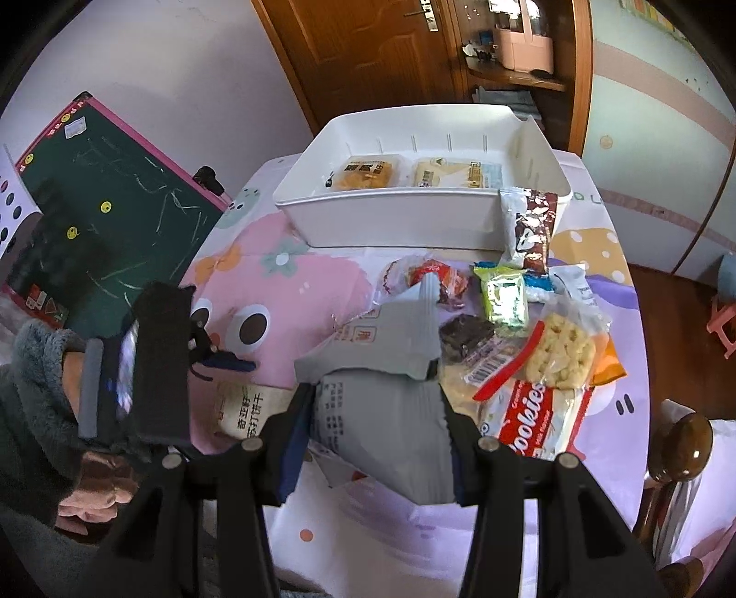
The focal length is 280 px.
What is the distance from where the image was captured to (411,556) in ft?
0.53

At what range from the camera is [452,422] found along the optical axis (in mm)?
88

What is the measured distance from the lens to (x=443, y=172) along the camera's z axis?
12.60 inches

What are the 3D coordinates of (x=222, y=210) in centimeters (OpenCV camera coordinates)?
(-39.5, -28.6, 64.7)

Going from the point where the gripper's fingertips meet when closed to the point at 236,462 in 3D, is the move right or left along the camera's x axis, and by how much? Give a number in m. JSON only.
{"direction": "left", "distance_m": 0.039}

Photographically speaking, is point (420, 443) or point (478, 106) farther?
point (478, 106)

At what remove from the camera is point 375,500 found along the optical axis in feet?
0.63

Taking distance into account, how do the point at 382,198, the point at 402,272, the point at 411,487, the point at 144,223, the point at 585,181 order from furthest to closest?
the point at 144,223 > the point at 585,181 > the point at 402,272 > the point at 382,198 > the point at 411,487

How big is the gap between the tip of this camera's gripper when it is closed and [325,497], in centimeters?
14.2

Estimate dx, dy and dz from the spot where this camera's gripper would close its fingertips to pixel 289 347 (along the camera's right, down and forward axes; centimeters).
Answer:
(-8.5, -0.4, 15.5)

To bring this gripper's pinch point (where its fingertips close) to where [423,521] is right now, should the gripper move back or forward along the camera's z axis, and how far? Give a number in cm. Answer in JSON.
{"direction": "forward", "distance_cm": 4.5}

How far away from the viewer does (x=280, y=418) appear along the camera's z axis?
0.09m

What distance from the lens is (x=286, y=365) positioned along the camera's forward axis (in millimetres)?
275

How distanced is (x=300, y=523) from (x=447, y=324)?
0.22 meters

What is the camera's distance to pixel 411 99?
1105 millimetres

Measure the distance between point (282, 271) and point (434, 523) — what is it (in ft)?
1.05

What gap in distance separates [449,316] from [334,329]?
0.11 meters

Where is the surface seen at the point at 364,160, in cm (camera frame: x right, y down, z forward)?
(-0.7, -21.8, 34.9)

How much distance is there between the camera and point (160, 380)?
0.12m

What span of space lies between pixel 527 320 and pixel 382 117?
0.37m

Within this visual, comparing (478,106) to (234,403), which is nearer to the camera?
(234,403)

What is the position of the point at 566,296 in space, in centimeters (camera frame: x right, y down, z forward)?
(18.4, -1.9, 21.5)

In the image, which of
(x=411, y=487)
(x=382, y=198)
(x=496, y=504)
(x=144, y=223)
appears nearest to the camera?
(x=496, y=504)

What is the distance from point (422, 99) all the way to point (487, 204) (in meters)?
1.34

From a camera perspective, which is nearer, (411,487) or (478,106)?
(411,487)

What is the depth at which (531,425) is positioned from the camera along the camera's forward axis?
0.16 m
